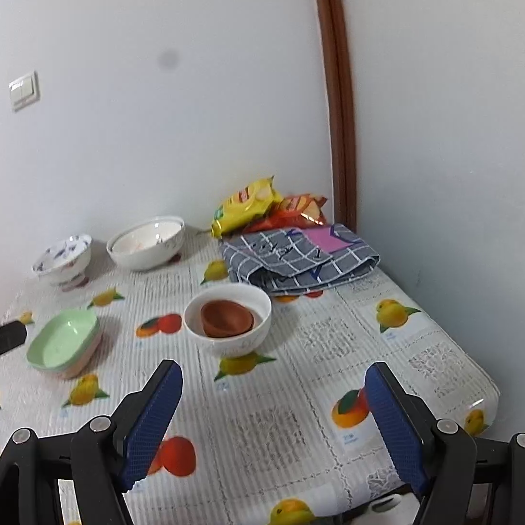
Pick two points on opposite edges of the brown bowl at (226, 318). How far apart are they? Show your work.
Physical span ≈ 7.7 cm
Opposite edges: (199, 319), (255, 319)
Span in the image = 255 - 199 = 56 px
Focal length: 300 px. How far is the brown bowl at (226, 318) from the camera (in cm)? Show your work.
Depth = focal length × physical span / span in the image = 300 × 7.7 / 56 = 41.2 cm
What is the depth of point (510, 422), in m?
0.374
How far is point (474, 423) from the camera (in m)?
0.282
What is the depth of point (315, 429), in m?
0.305
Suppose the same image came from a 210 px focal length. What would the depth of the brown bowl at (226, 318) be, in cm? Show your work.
Depth = focal length × physical span / span in the image = 210 × 7.7 / 56 = 28.9 cm
